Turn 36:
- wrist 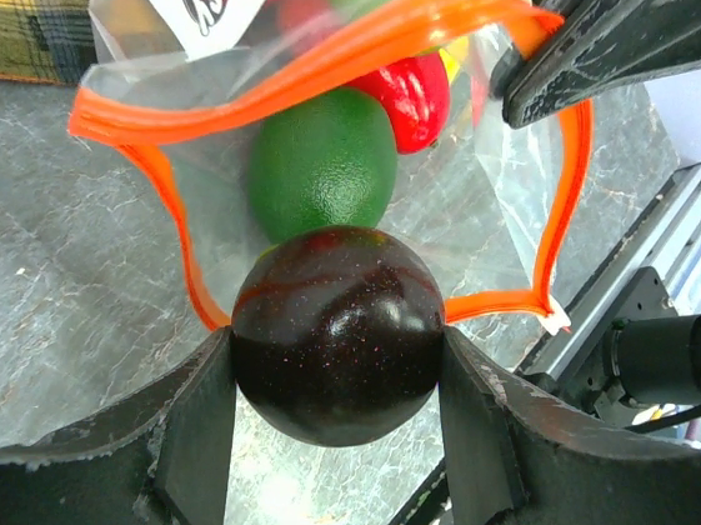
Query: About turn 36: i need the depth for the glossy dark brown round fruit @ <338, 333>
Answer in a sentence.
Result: The glossy dark brown round fruit @ <338, 333> sits about 12.3 cm away.
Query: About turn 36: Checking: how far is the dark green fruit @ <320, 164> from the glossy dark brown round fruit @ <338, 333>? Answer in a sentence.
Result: They're about 9.9 cm apart.
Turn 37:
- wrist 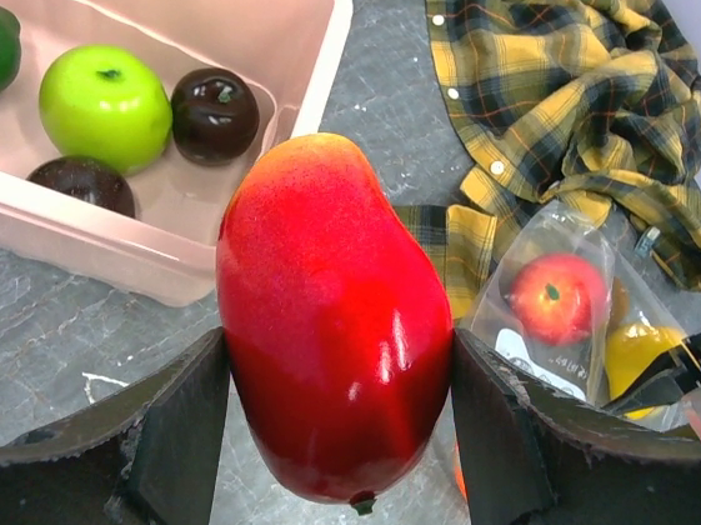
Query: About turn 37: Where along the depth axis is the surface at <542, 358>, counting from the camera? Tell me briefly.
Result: 35.9 cm or so.
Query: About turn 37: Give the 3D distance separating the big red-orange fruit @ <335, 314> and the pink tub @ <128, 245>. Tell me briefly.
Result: approx 11.5 cm
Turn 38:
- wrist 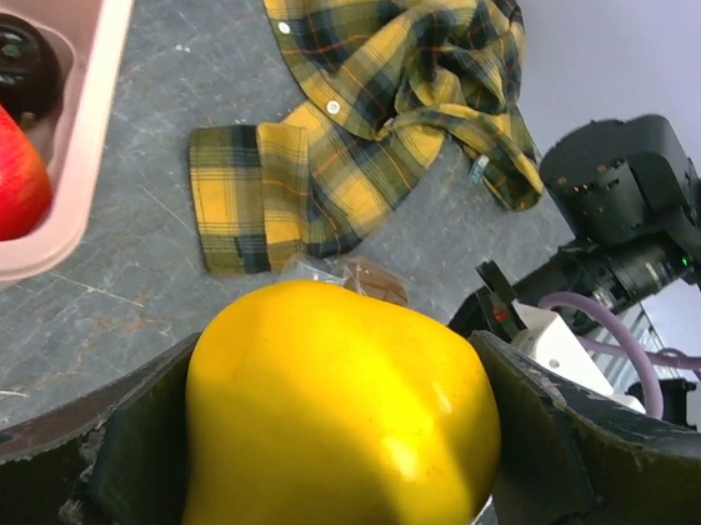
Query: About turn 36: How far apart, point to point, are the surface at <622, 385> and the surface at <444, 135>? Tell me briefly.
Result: Looks like 22.3 cm.
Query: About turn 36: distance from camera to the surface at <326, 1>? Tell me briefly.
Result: 10.8 cm or so.
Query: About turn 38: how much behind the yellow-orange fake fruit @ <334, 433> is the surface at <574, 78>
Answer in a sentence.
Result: My estimate is 60.3 cm.
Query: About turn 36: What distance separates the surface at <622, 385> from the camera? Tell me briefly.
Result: 35.3 cm, roughly.
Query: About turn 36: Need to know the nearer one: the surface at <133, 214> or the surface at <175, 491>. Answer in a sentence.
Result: I'd say the surface at <175, 491>.
